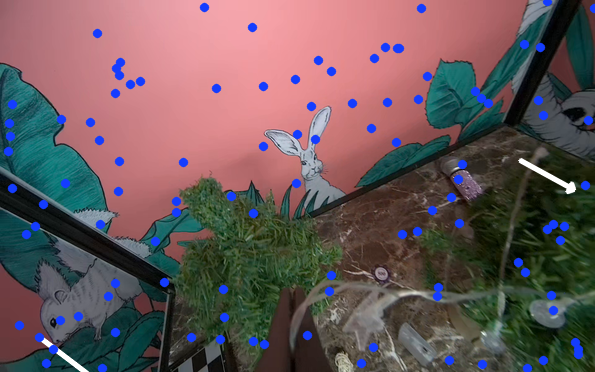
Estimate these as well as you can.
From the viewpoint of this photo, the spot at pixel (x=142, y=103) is 37.2 cm away.
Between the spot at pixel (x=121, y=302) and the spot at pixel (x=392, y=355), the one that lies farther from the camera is the spot at pixel (x=121, y=302).
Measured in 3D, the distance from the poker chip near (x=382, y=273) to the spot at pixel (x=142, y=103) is 58.7 cm.
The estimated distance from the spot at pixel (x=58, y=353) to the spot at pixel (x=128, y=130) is 38.0 cm.
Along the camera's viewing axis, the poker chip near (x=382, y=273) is 47.7 cm out.
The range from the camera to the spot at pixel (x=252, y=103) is 43.1 cm.
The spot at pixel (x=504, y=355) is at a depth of 34.6 cm.
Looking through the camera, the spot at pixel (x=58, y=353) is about 35.7 cm away.
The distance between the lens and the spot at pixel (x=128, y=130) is 38.9 cm.
